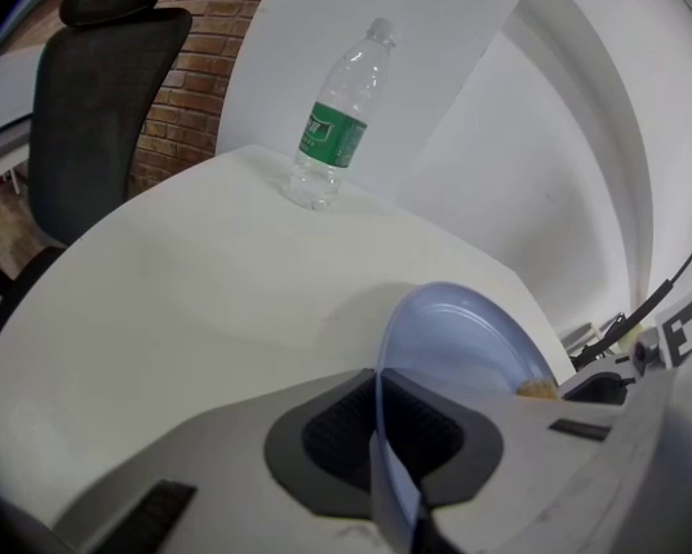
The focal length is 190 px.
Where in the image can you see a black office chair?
[97,102]

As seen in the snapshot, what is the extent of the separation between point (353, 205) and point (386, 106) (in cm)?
19.7

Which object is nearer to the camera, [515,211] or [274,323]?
[274,323]

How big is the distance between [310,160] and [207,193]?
0.120 metres

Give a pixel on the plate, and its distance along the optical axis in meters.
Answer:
(466, 348), 0.162 meters

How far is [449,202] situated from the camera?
0.388 m

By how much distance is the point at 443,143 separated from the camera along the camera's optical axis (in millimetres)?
306

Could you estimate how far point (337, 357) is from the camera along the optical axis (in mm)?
128

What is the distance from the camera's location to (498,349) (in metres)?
0.173

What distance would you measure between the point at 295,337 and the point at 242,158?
30.7 cm

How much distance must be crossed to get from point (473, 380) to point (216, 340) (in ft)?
0.679

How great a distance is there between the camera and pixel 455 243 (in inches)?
15.54

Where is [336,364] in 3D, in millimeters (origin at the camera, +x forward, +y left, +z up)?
(124, 7, -59)

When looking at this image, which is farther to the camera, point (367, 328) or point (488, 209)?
point (488, 209)

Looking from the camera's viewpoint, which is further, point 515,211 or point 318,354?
point 515,211

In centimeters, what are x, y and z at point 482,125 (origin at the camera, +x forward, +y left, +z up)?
(26.7, -26.0, 29.8)

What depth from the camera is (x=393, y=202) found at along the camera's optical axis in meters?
0.397

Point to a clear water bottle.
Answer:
(337,122)

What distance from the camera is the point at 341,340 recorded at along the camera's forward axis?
138mm

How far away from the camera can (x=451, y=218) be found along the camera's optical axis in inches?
16.34
